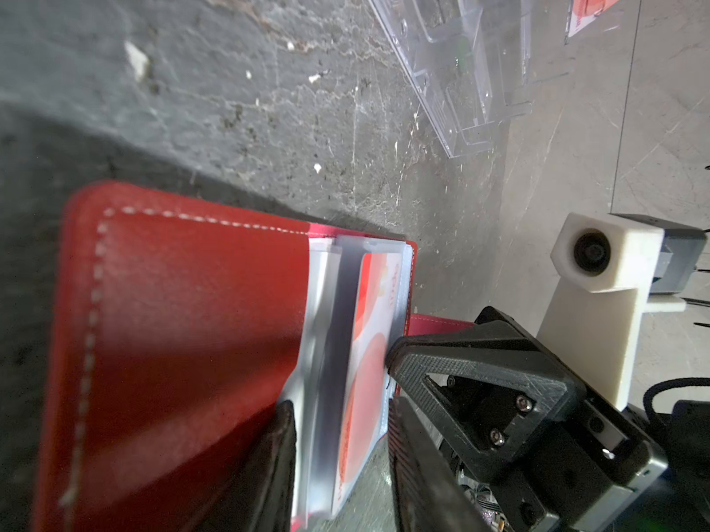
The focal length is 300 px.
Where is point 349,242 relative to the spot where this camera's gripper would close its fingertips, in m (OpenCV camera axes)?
(0.002, -0.055, 0.010)

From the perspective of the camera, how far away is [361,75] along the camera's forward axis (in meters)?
0.115

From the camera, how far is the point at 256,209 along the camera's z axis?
80 millimetres

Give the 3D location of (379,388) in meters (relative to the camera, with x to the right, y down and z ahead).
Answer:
(0.011, 0.054, 0.143)

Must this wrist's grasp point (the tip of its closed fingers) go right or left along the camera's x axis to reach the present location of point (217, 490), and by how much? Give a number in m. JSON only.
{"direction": "left", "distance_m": 0.028}

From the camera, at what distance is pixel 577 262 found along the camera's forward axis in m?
0.154

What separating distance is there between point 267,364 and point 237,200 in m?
0.041

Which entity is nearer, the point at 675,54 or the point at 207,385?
the point at 207,385

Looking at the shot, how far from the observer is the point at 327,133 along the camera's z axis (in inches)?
4.01

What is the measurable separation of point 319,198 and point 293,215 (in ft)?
0.046

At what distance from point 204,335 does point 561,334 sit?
0.611 feet

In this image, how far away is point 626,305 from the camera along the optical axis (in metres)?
0.141

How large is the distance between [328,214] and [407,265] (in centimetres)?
6.5

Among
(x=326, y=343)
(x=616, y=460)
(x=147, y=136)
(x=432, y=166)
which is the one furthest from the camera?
(x=432, y=166)

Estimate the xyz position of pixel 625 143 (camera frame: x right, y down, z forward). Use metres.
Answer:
(0.481, -0.205, 0.540)

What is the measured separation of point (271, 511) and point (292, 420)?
22 millimetres

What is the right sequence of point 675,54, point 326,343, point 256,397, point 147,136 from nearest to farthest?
point 147,136 < point 256,397 < point 326,343 < point 675,54

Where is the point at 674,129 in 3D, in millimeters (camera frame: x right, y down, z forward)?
(532, -213, 508)

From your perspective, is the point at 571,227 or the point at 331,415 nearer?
the point at 331,415

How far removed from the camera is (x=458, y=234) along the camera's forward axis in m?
0.294

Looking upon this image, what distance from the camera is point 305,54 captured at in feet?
0.287

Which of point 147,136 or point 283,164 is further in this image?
point 283,164

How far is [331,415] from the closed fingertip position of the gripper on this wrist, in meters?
0.013

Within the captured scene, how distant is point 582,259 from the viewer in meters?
0.152

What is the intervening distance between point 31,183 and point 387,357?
0.133 m

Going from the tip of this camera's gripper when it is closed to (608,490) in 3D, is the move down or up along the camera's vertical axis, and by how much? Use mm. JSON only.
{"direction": "down", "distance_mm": 40}

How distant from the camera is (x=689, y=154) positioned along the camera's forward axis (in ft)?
1.646
